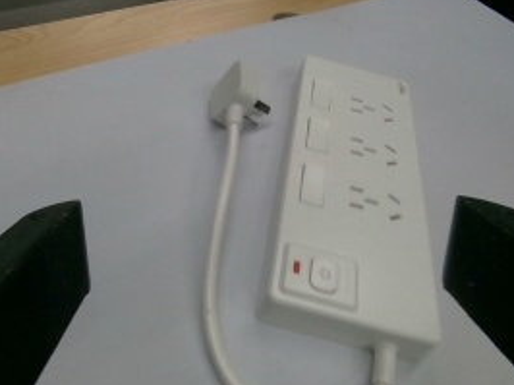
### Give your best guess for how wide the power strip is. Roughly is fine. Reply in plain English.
The width of the power strip is 9 centimeters.

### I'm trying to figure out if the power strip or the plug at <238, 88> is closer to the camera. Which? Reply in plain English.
Of the power strip and the plug at <238, 88>, nearest the camera position is the power strip.

